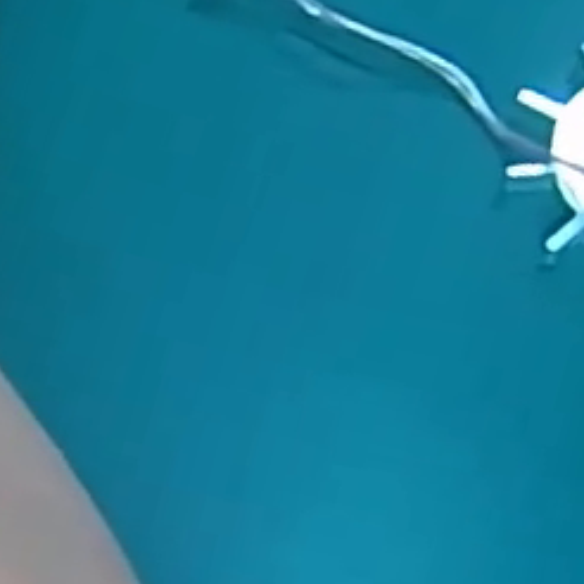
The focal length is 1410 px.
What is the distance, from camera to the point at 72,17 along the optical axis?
0.748ft

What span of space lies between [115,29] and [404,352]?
0.069 m

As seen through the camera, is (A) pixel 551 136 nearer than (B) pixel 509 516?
Yes

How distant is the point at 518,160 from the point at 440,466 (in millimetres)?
54

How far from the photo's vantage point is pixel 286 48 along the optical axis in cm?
22.0

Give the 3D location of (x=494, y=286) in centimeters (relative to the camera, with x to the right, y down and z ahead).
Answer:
(3.1, -0.1, 21.4)

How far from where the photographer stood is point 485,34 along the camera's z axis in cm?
21.4

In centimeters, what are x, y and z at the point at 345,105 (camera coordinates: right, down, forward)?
(0.8, -2.9, 21.8)

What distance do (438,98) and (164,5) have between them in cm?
4.6

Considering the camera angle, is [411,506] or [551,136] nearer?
[551,136]

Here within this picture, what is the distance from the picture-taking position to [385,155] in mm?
216

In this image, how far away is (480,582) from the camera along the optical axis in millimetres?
235

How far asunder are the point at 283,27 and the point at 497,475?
0.079 m

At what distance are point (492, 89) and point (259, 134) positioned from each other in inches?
1.48

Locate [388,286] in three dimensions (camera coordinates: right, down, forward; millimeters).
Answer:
(15, -1, 221)

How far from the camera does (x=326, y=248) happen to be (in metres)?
0.224

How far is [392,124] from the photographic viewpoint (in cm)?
21.6

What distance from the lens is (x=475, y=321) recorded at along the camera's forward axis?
0.717 ft

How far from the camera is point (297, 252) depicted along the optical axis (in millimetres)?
226
